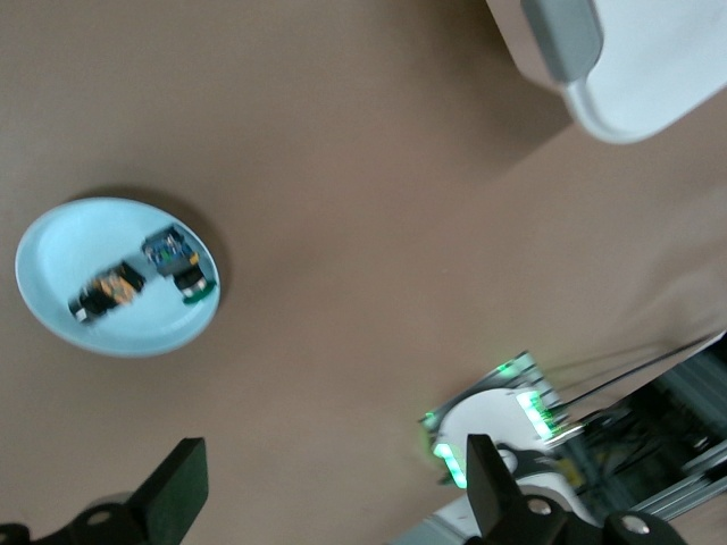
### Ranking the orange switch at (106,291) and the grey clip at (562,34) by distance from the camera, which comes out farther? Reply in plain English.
Measured from the camera, the farther of the orange switch at (106,291) and the grey clip at (562,34) is the orange switch.

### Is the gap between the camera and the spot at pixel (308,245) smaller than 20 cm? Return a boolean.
False

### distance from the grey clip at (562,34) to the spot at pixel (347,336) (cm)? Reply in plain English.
Measured in 3D, the distance from the grey clip at (562,34) to the spot at pixel (347,336) is 40.1 cm.

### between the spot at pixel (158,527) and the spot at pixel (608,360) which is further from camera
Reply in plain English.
From the camera's viewpoint, the farther of the spot at pixel (158,527) and the spot at pixel (608,360) is the spot at pixel (608,360).

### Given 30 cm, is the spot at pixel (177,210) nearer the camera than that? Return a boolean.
False

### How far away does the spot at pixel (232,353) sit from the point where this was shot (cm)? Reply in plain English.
From the lens, the spot at pixel (232,353) is about 54.4 cm away.

